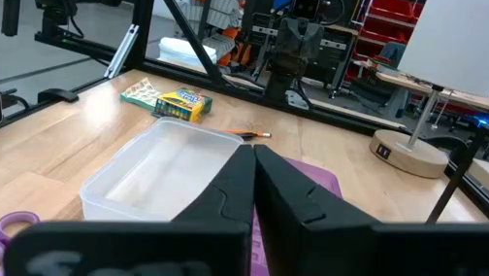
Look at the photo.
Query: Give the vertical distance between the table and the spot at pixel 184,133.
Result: 2 centimetres
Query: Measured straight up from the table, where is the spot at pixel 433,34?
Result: 25 centimetres
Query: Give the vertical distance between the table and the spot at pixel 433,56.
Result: 21 centimetres
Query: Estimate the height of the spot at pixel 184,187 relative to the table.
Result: 0 centimetres
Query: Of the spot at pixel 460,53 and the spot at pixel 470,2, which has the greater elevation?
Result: the spot at pixel 470,2
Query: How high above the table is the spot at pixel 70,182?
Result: 0 centimetres
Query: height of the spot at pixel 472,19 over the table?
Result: 28 centimetres
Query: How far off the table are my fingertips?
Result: 19 centimetres
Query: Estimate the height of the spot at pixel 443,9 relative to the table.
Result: 29 centimetres
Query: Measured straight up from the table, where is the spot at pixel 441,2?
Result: 30 centimetres
